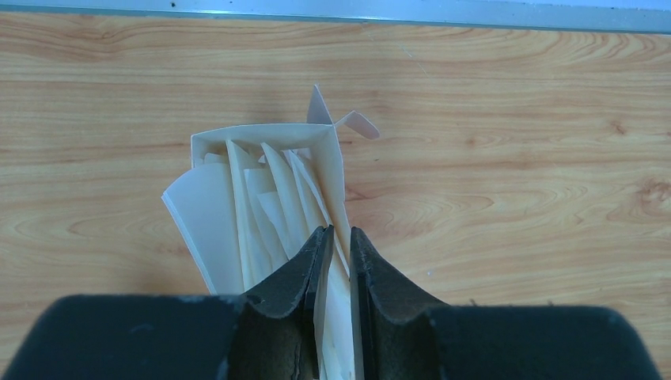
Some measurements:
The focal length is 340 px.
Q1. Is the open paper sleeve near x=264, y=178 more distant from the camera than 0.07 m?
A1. yes

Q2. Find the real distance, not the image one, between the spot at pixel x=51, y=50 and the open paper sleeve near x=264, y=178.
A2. 0.204 m

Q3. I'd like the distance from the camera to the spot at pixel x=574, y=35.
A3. 0.305 m

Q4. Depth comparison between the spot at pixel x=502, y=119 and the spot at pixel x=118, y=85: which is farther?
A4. the spot at pixel x=502, y=119

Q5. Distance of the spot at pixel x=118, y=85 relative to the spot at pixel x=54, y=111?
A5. 0.044 m

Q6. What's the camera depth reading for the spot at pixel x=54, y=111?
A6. 0.233 m

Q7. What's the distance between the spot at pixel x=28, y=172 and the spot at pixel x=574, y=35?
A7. 0.448 m

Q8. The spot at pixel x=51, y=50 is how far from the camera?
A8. 0.234 m

